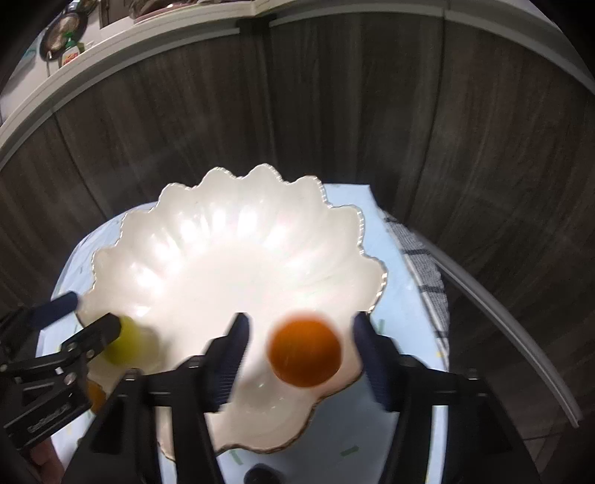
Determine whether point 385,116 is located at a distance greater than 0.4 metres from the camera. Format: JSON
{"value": false}

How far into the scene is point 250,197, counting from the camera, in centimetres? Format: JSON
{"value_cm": 25.0}

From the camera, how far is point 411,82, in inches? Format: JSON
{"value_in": 7.3}

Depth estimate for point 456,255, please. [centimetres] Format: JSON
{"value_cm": 27.0}

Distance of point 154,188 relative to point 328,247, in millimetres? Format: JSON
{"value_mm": 417}

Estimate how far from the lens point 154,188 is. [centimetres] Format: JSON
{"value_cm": 40.4}

